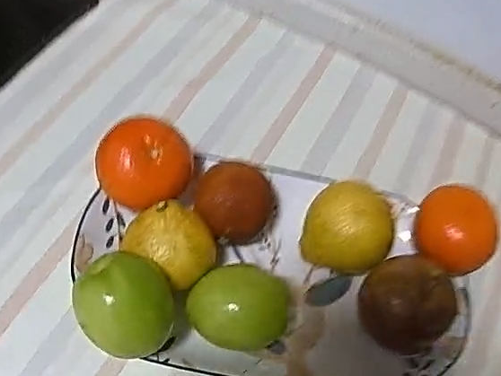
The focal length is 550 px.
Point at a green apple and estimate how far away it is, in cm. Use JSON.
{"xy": [124, 309], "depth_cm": 28.9}
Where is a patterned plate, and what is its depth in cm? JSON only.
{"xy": [323, 353], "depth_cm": 35.0}
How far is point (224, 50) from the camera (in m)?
0.494
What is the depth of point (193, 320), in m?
0.328
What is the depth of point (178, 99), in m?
0.462
